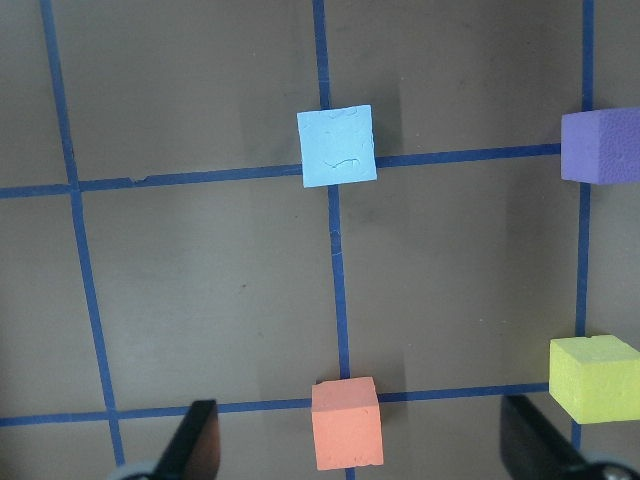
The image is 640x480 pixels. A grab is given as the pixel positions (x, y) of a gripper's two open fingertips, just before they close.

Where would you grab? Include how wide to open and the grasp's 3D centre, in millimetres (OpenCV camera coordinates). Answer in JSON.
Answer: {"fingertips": [[290, 152], [382, 142]], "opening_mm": 79, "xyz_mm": [12, -80, 399]}

